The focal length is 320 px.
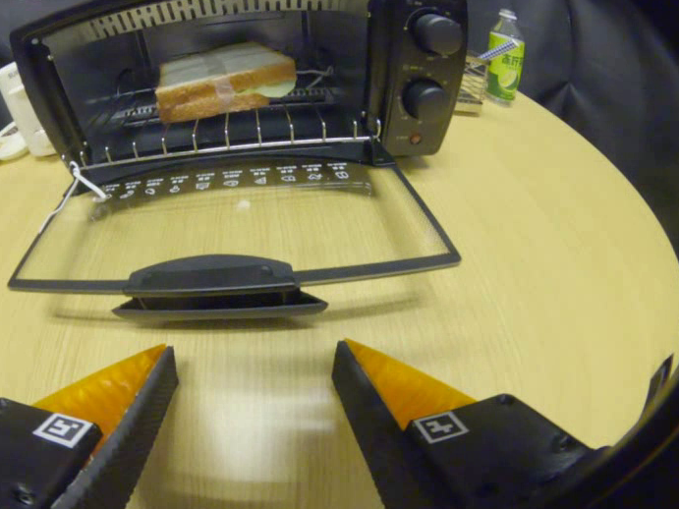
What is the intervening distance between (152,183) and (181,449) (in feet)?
0.739

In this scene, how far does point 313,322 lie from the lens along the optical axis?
0.573 feet

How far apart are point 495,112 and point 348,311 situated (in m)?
0.474

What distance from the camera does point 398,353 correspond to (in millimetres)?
168

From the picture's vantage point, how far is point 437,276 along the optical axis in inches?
8.12

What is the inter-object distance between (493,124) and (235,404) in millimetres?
493

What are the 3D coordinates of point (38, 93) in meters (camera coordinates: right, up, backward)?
(-0.211, 0.136, -0.120)

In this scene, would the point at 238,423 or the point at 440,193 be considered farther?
the point at 440,193

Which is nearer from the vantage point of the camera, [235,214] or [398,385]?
[398,385]

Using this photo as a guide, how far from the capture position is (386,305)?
0.616ft

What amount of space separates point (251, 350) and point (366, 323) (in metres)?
0.066

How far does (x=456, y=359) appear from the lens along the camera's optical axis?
0.167 metres

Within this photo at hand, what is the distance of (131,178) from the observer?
0.203m

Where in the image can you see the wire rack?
(226,133)

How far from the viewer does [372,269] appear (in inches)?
6.38

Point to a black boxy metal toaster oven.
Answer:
[246, 76]

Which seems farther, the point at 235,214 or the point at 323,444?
the point at 235,214

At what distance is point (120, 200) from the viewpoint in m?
0.220

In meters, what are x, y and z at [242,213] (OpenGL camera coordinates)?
(-0.071, 0.035, -0.225)
